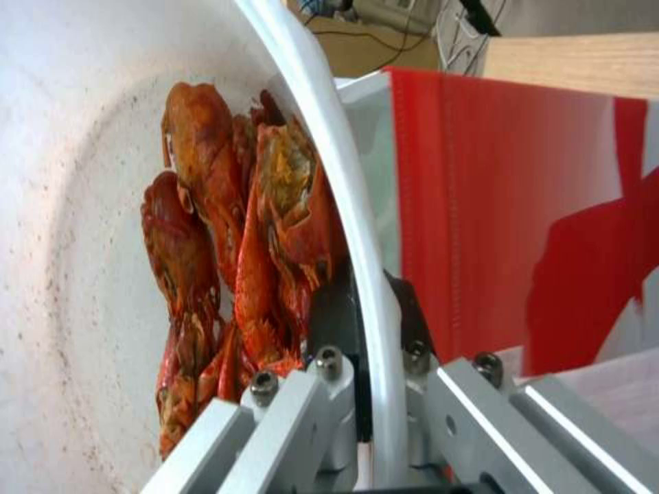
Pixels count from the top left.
[request] The spot at (515, 110) is how far from the camera?
[reply] 17.9 cm
[request] Does the gap between the lens and the spot at (496, 189) exceed 40 cm? True or false?
[reply] false
[request] Which is at a greater distance from the camera, the spot at (581, 313) or the spot at (487, 206)?
[reply] the spot at (581, 313)
[request] I'm wondering how far the spot at (515, 110) is from the spot at (627, 149).
[reply] 8.7 cm
[request] How far off is the spot at (498, 289) from whoever took this picture?
[reply] 18.7 cm
